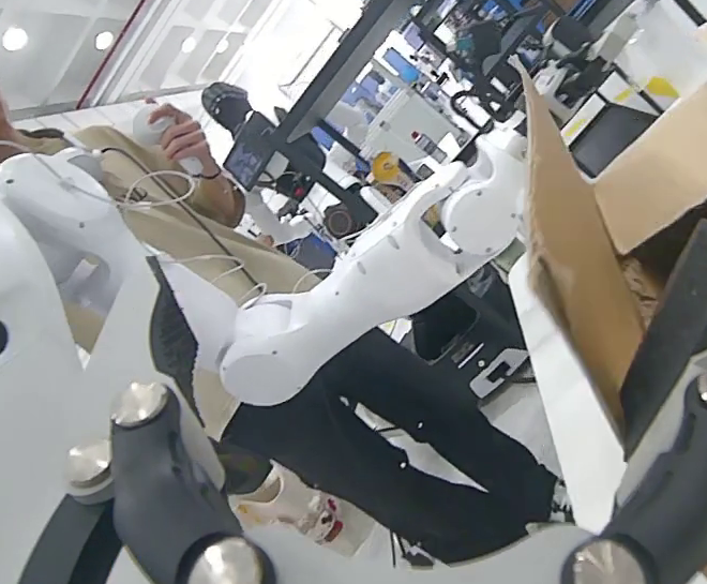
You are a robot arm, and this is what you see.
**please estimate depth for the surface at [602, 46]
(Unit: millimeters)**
436 millimeters.

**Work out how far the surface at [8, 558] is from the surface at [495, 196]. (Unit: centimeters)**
43.3 centimeters.

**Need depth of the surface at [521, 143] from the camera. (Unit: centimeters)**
49.6 centimeters.

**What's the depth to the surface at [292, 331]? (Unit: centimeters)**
63.7 centimeters.

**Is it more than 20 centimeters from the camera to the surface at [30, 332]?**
Yep.

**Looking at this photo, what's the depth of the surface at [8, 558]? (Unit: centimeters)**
34.5 centimeters.

